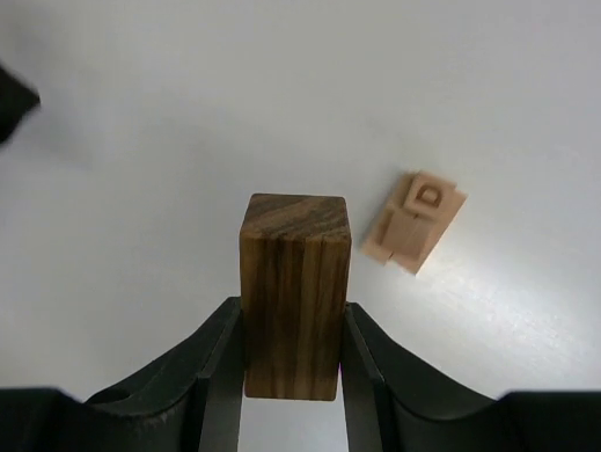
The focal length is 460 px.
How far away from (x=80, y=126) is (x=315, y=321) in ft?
1.29

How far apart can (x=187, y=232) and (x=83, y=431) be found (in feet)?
1.30

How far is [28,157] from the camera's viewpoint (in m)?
0.44

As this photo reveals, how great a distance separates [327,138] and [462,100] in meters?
0.12

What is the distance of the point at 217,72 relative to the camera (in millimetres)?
414

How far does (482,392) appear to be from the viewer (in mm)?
381

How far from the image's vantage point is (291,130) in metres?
0.40

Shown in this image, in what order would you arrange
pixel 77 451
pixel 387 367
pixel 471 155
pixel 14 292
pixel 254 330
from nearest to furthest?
1. pixel 77 451
2. pixel 387 367
3. pixel 254 330
4. pixel 471 155
5. pixel 14 292

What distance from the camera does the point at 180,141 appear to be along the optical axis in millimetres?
419

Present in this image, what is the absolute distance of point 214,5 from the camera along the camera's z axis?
16.29 inches

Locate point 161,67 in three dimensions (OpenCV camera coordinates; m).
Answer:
(-0.128, -0.145, 0.421)

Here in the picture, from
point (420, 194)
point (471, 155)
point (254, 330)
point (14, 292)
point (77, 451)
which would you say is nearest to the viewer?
point (77, 451)

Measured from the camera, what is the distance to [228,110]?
1.352 ft

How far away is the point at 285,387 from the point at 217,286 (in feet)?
0.94

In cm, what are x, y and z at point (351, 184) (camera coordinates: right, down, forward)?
(4.4, -3.5, 39.7)

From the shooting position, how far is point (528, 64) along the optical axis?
1.232ft

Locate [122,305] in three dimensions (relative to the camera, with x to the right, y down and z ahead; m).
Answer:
(-0.169, 0.075, 0.428)

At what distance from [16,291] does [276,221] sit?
0.43m

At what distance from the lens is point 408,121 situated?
1.278ft

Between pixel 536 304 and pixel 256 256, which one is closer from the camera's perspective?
pixel 256 256

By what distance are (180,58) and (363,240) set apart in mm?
234

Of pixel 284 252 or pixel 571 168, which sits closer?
pixel 284 252

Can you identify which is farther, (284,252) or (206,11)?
(206,11)
